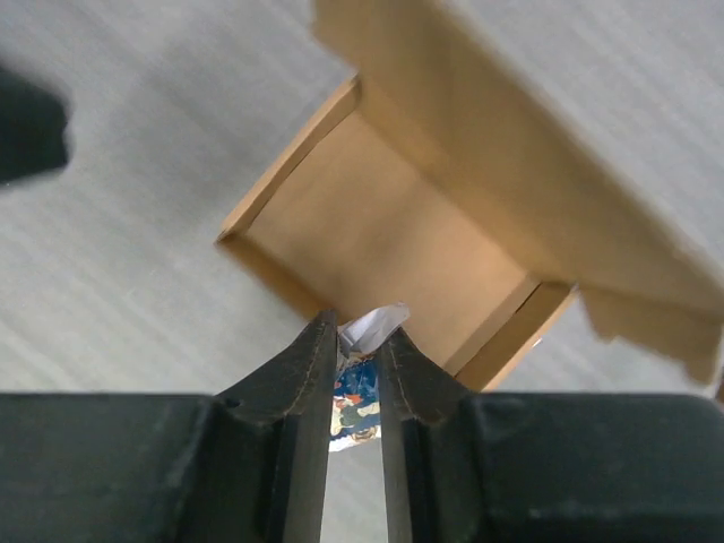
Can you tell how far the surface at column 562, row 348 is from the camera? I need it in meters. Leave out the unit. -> 0.214
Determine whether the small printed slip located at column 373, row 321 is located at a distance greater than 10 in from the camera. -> Nope.
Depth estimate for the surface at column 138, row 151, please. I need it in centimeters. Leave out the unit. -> 20.0
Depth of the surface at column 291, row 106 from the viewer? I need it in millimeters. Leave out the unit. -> 201
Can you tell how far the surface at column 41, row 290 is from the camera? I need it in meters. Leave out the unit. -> 0.203
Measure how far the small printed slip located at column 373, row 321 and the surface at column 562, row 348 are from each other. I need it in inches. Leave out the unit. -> 5.0
